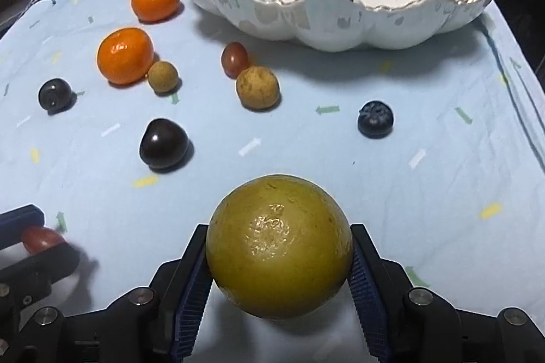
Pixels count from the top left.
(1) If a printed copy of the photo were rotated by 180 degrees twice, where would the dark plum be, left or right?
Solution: left
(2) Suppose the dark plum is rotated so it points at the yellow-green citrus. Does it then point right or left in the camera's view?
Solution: right
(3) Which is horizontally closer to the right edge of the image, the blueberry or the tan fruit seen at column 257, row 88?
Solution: the blueberry
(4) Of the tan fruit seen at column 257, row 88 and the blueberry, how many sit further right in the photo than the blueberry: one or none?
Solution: none
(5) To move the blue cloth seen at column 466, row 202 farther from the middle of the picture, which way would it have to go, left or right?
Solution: right
